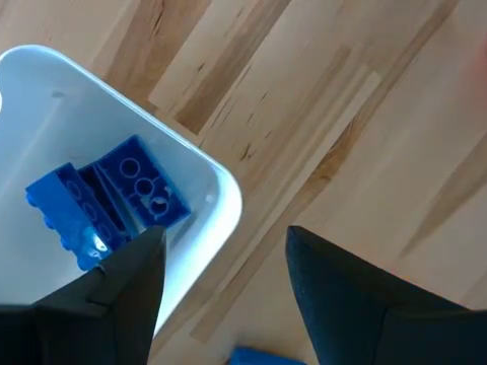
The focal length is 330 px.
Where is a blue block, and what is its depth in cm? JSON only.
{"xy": [139, 178], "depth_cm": 20.7}
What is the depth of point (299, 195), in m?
0.249
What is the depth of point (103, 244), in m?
0.183
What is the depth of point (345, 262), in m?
0.078
